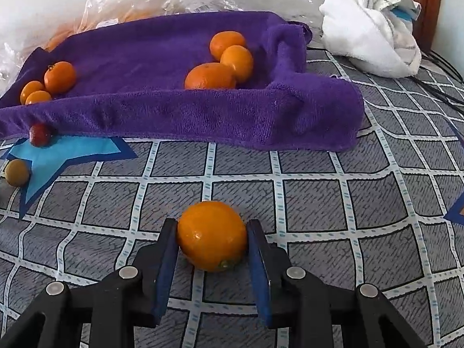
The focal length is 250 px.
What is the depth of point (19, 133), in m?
0.21
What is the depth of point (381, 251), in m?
0.11
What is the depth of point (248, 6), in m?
0.32
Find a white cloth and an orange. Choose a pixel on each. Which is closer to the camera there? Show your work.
White cloth: pixel (371, 27), depth ≈ 18.7 cm
Orange: pixel (212, 236), depth ≈ 10.2 cm
Depths: 10.2 < 18.7
Closer: orange
